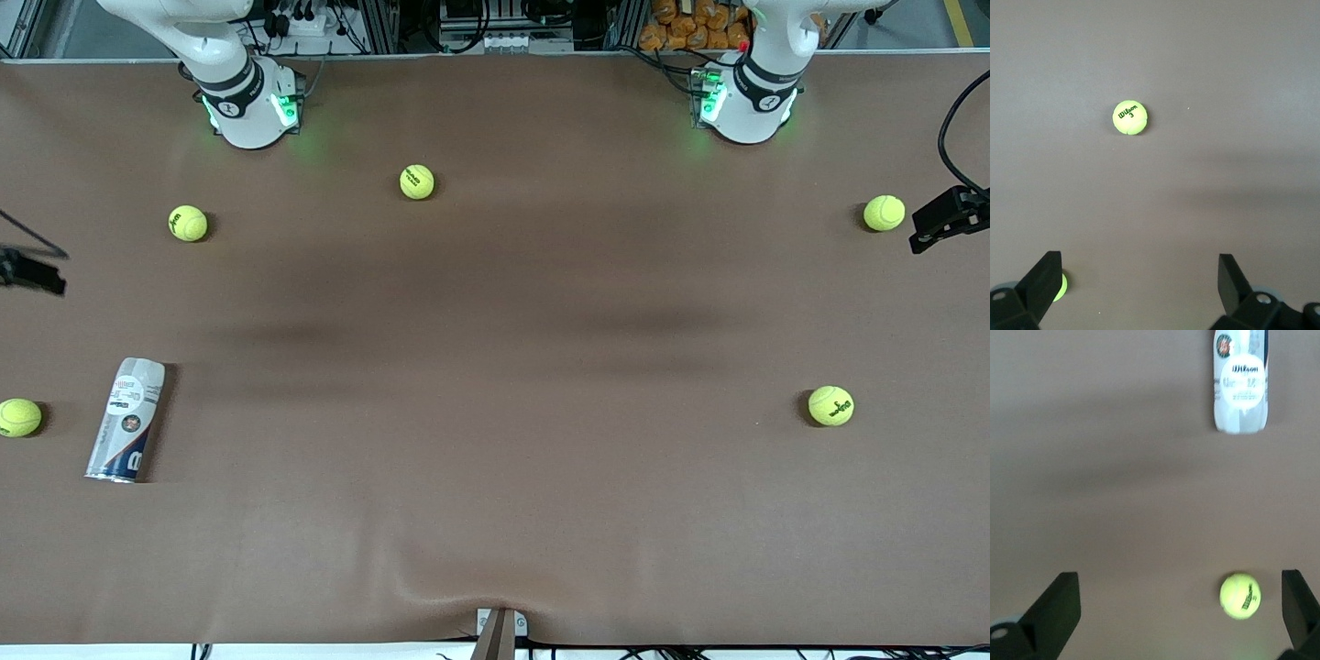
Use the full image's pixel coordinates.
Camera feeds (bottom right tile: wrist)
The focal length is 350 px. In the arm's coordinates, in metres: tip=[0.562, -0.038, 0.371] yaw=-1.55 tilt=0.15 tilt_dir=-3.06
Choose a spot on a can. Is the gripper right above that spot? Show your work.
Can: at (1239, 348)
Spot straight below the gripper: (1191, 424)
Gap right in the picture ≈ 0.064 m
Gap up in the picture ≈ 0.111 m
Picture right, in the arm's axes = (cos(yaw), sin(yaw)) = (cos(-1.55), sin(-1.55)) = (0.021, -1.000)
Picture up, in the arm's axes = (-sin(yaw), cos(yaw)) = (1.000, 0.021)
Move = gap right × picture right + gap up × picture up = 0.064 × (0.021, -1.000) + 0.111 × (1.000, 0.021) = (0.112, -0.062) m
Goal = tip + move = (0.562, -0.038) + (0.112, -0.062) = (0.674, -0.100) m
Length of the move = √(0.112² + (-0.062)²) = 0.128 m
Lined up (within 0.02 m)? 0.128 ≥ 0.02, so no
